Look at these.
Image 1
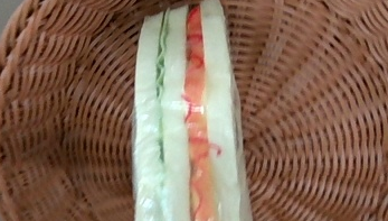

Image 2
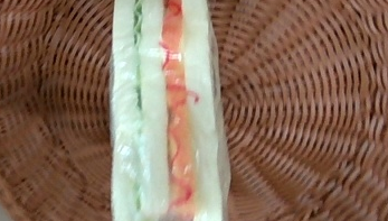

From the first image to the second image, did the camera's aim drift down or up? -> down
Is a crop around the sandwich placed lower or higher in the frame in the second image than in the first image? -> higher
